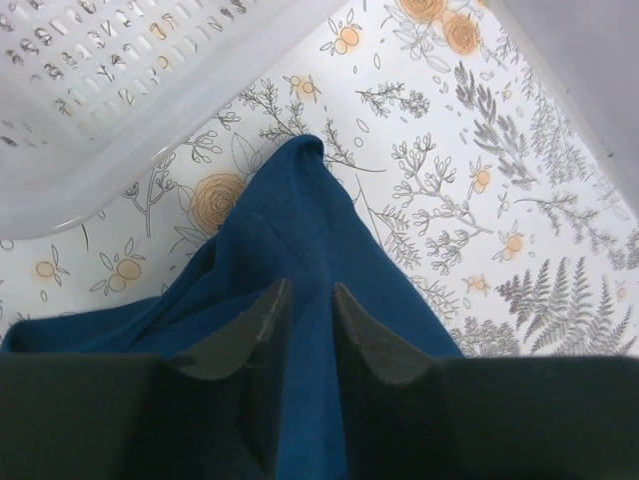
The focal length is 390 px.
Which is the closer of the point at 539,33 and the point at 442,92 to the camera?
the point at 442,92

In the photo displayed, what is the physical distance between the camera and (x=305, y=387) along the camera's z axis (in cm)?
24.7

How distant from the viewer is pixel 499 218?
29.5 centimetres

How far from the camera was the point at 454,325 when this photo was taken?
0.942 ft

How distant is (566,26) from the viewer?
11.42 inches

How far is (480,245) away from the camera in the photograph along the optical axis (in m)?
0.291

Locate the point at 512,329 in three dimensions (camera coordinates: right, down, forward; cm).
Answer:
(15.6, 6.7, 30.2)

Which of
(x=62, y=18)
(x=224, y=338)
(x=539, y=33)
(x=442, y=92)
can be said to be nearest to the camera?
(x=224, y=338)

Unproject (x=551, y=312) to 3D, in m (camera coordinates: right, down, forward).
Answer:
(0.193, 0.055, 0.312)

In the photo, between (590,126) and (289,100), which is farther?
(590,126)

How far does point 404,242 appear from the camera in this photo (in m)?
0.273

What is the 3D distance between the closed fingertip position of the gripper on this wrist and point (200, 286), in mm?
93

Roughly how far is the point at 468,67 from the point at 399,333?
0.197 metres

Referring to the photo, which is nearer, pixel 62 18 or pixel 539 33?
pixel 62 18

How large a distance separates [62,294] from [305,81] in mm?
191

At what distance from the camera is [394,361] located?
0.075 meters

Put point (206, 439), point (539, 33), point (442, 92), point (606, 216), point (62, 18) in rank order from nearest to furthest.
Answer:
point (206, 439) < point (62, 18) < point (442, 92) < point (539, 33) < point (606, 216)

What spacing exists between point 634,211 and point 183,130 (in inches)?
14.67

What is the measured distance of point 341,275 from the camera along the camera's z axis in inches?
9.65

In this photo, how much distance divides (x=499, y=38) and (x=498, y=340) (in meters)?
0.228

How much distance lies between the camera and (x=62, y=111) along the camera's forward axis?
0.211 m

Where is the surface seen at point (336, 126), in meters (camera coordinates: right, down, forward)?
(0.017, -0.077, 0.257)

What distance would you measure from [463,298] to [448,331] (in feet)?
0.088

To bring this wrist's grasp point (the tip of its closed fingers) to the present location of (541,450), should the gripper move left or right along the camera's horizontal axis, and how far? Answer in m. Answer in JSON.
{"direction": "right", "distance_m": 0.019}

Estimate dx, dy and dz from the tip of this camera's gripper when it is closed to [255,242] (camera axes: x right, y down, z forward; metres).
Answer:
(-0.031, -0.019, 0.074)

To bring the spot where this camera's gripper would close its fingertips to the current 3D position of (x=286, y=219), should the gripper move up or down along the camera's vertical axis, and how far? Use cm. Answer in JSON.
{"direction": "up", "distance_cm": 3.2}

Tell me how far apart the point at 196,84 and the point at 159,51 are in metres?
0.026
